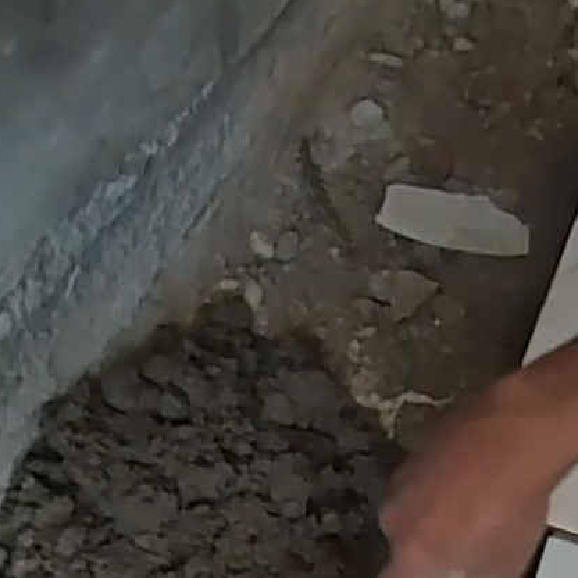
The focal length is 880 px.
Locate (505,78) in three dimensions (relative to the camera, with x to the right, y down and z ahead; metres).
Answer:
(0.213, -0.205, 0.855)

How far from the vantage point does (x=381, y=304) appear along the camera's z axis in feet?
2.386

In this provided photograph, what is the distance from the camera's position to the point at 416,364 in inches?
27.01

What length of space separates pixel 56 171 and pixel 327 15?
0.425 metres

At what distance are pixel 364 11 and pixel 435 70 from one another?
0.093 meters

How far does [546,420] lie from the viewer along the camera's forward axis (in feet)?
1.210

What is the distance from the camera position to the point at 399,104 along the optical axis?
881 millimetres

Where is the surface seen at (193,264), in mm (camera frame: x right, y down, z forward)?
(-75, -18, 752)

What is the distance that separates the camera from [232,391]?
2.056ft

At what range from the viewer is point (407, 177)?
2.647 feet

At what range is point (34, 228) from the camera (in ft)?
1.790

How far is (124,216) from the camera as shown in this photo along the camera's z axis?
2.104ft

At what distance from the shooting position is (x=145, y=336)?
70.3 centimetres

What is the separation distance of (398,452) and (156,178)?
262 millimetres

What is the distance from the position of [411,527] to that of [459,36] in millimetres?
642

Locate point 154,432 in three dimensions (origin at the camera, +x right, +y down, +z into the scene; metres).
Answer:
(-0.087, 0.097, 0.600)

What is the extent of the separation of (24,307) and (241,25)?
0.281m
